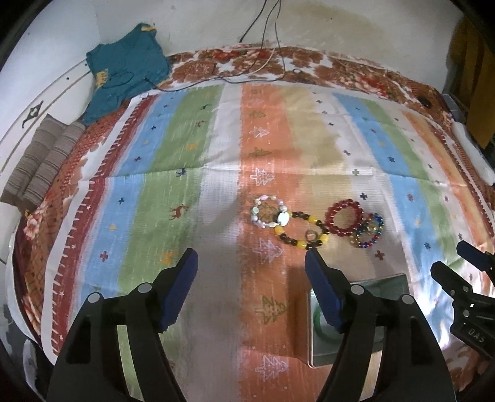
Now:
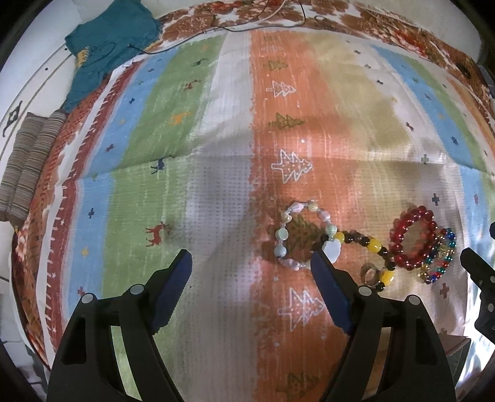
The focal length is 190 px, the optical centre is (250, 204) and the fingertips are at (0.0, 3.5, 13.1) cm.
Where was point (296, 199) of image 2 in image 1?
[263, 194]
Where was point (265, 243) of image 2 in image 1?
[245, 214]
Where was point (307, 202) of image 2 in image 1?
[270, 195]
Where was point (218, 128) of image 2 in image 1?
[218, 154]
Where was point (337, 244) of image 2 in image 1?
[286, 216]
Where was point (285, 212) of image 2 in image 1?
[257, 199]
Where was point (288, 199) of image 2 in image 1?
[259, 193]
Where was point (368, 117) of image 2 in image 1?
[316, 148]
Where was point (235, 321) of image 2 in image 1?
[227, 256]
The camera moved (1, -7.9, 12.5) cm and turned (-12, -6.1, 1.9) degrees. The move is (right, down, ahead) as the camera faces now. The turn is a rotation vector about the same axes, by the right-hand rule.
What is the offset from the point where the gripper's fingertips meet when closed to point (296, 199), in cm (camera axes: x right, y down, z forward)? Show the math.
Same point in image 1: (263, 194)
Lens distortion: small
With the camera's turn undone = (263, 194) rotated by (12, 6.1, -1.9) degrees = (283, 152)
Shift in y = 152 - 199 = -47 px
Pixels from centre = 152 - 204 = -52 px
Depth = (focal length * move down - pixels from centre * move ahead) / shift = (190 * (-7.9) - (-52) * 12.5) / (-47) = (-1501 - (-650)) / (-47) = -851 / (-47) = 18.1 cm
Right of the camera = (x - centre x) * depth / focal length = (296 - 250) * 18.1 / 190 = 4.4 cm
Down from the camera = (y - centre y) * depth / focal length = (199 - 204) * 18.1 / 190 = -0.5 cm
Offset = (right, down, depth) - fingertips = (4.4, -0.5, 18.1) - (0.0, 3.5, 13.1) = (4.4, -4.0, 5.0) cm
Between the fingers? no
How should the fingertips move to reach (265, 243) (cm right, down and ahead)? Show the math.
Same point in image 1: (245, 214)
Lens distortion: small
With the camera's turn undone = (245, 214) rotated by (12, 6.1, -1.9) degrees = (265, 174)
Shift in y = 174 - 243 = -69 px
Pixels from centre = 174 - 204 = -30 px
Depth = (focal length * move down - pixels from centre * move ahead) / shift = (190 * (-7.9) - (-30) * 12.5) / (-69) = (-1501 - (-375)) / (-69) = -1126 / (-69) = 16.3 cm
Right of the camera = (x - centre x) * depth / focal length = (265 - 250) * 16.3 / 190 = 1.3 cm
Down from the camera = (y - centre y) * depth / focal length = (243 - 204) * 16.3 / 190 = 3.3 cm
Offset = (right, down, depth) - fingertips = (1.3, 3.3, 16.3) - (0.0, 3.5, 13.1) = (1.3, -0.2, 3.2) cm
Between the fingers? no
